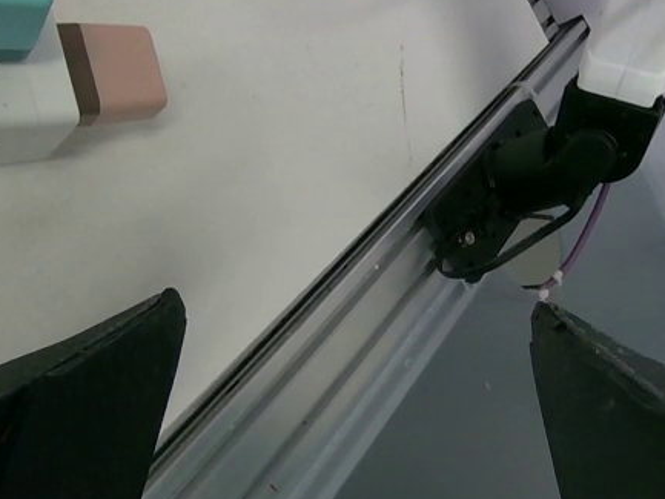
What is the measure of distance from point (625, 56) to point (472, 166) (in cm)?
14.7

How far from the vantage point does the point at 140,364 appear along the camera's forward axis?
126 mm

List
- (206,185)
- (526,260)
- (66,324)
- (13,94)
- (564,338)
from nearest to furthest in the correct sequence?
(564,338)
(13,94)
(66,324)
(206,185)
(526,260)

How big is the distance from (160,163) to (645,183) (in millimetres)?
587

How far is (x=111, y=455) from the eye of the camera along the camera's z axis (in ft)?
0.374

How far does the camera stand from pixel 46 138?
26.1cm

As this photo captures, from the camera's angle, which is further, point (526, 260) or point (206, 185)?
point (526, 260)

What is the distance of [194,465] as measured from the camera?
1.020ft

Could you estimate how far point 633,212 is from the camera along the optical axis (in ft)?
2.144

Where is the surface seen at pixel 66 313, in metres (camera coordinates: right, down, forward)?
(-0.123, 0.030, 0.289)

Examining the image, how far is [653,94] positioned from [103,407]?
356mm

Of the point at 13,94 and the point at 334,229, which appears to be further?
the point at 334,229

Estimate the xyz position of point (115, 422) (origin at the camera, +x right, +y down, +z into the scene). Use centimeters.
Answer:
(-4.0, 3.2, 11.6)

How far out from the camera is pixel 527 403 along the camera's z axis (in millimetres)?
476

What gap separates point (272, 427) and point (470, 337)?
0.587 ft

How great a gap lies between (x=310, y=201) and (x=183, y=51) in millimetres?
116

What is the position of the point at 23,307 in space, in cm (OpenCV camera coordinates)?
(-13.8, 2.6, 27.9)

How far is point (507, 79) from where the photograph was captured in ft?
1.788

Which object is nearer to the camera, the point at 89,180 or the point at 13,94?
the point at 13,94

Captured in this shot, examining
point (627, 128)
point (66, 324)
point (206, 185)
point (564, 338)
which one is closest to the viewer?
point (564, 338)

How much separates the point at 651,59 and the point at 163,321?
32.7cm

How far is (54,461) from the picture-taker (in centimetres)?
9.5

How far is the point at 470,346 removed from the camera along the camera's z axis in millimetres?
448
